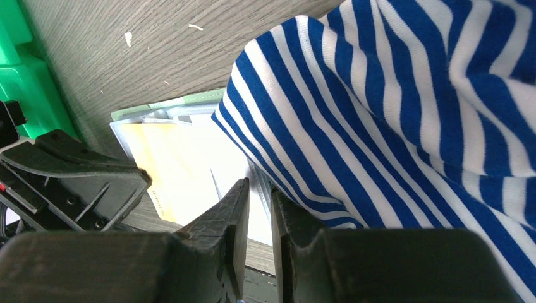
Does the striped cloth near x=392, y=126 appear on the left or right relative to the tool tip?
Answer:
Looks like right.
